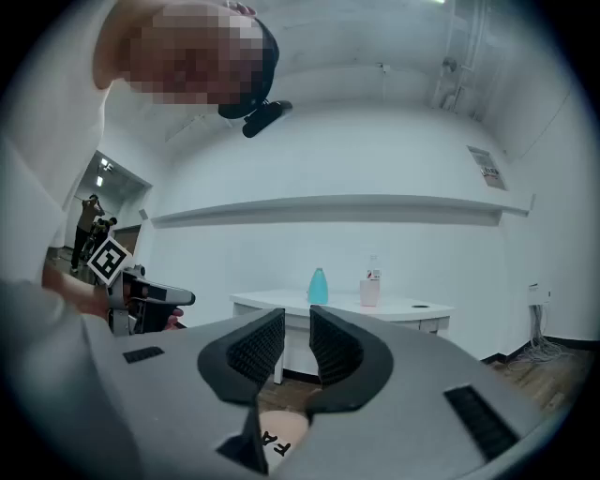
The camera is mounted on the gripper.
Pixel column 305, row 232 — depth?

That's 1225 mm.

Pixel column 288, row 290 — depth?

That's 996 mm.

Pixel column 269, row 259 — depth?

That's 1249 mm.

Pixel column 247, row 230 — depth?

That's 1412 mm.

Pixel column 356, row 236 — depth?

That's 1086 mm.

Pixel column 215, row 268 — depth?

That's 1403 mm.

